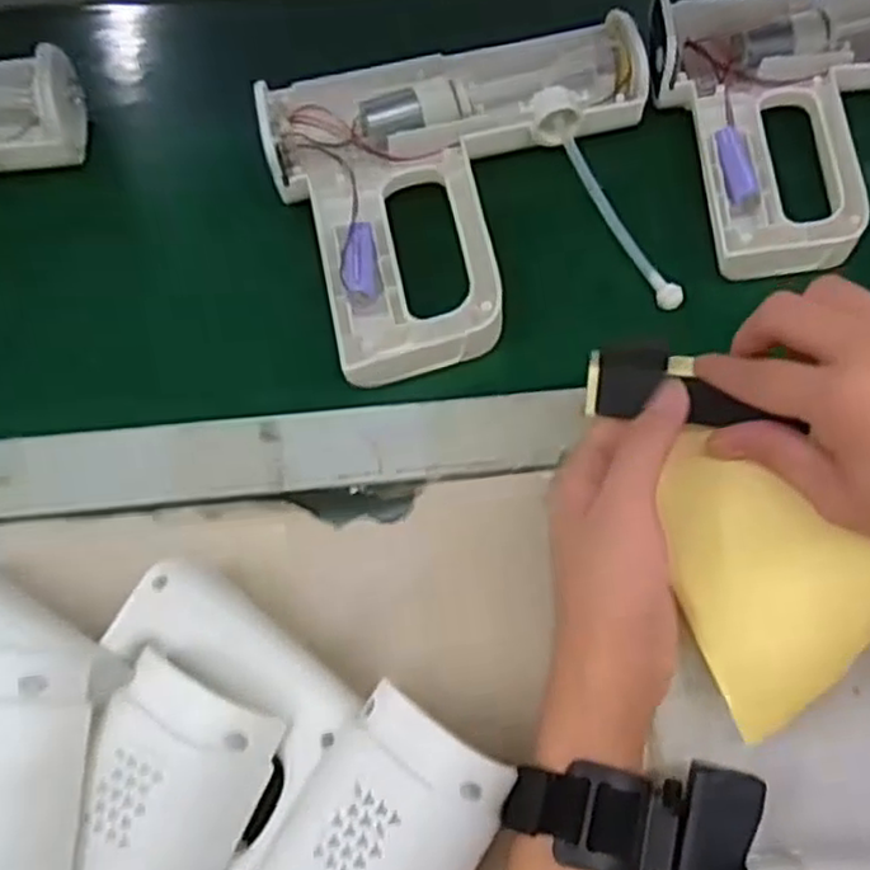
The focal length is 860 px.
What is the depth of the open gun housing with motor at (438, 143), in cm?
46.2
